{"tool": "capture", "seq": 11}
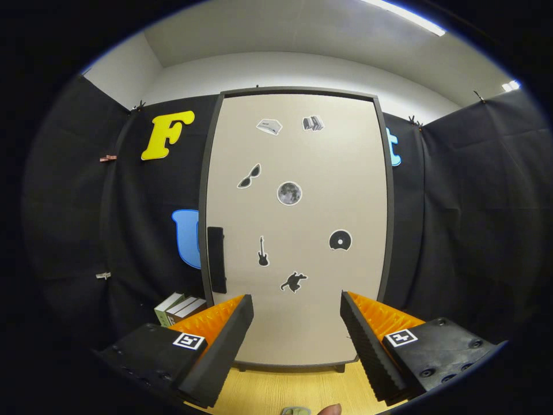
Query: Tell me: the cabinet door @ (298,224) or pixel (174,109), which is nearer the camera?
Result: The cabinet door @ (298,224) is the nearer one.
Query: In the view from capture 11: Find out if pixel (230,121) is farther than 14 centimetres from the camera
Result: Yep
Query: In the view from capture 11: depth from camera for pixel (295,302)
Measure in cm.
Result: 28.2 centimetres from the camera.
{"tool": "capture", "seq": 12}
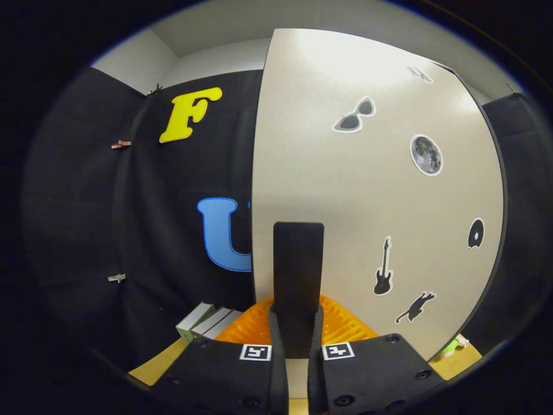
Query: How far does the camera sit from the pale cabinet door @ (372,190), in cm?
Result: The depth is 13.6 centimetres.
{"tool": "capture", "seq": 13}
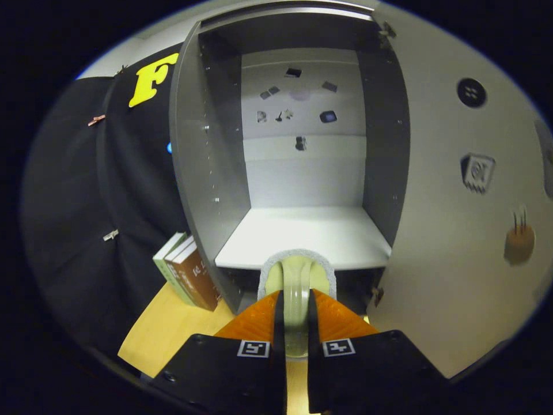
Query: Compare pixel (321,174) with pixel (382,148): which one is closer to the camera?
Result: I'd say pixel (382,148).
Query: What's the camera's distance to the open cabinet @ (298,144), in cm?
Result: Estimated at 50.8 centimetres.
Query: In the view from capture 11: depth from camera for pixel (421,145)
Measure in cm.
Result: It's 72.3 centimetres away.
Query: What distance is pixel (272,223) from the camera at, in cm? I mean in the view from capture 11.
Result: Roughly 29.2 centimetres from the viewpoint.
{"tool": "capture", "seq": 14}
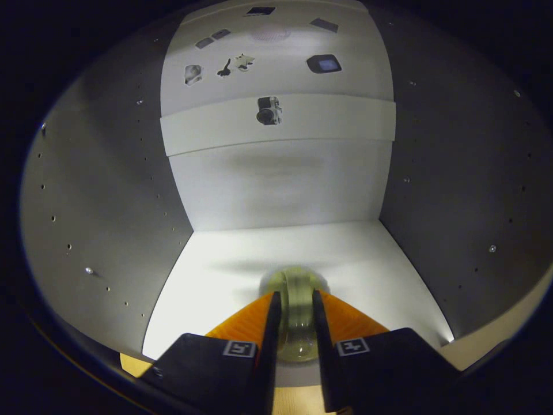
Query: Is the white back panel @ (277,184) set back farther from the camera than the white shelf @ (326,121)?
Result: Yep
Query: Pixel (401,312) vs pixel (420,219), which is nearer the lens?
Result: Should be pixel (401,312).
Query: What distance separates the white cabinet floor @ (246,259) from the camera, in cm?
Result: Somewhere near 25.2 centimetres.
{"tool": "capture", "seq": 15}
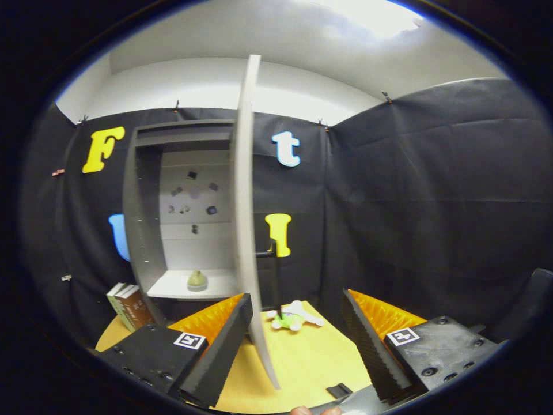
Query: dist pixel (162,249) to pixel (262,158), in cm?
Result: That's roughly 78.4 centimetres.
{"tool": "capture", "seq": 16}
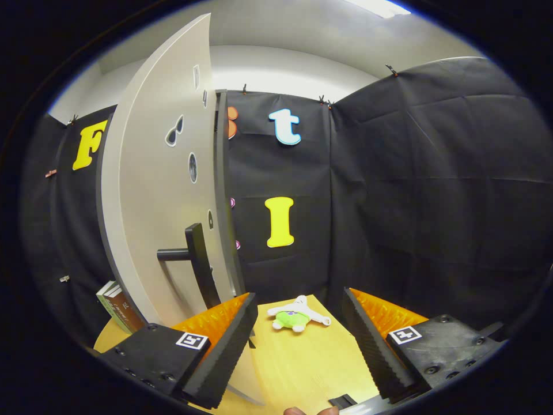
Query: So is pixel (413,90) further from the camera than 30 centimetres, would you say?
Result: Yep
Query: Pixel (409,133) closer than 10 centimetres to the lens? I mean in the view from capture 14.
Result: Nope
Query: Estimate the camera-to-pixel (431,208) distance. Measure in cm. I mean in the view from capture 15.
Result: Depth: 58.1 centimetres.
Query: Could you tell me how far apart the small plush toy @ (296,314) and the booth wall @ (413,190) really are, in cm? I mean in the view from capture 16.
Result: My estimate is 72.0 centimetres.
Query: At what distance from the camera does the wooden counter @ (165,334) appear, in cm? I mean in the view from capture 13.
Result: 37.8 centimetres, roughly.
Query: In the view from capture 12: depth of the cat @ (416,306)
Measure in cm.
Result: Depth: 12.7 centimetres.
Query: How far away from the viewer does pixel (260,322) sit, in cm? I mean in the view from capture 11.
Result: It's about 28.3 centimetres away.
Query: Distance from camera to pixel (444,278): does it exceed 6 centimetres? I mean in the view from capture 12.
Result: Yep
